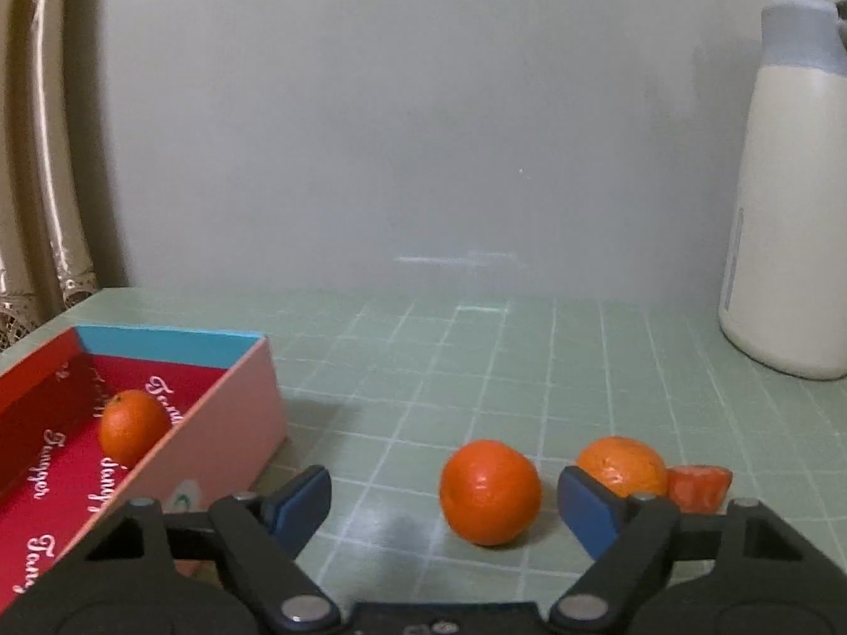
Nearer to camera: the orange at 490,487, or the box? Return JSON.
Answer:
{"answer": "orange"}
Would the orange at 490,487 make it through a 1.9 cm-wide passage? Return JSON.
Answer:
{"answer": false}
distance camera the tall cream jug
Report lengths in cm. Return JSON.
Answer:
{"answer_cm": 23.2}
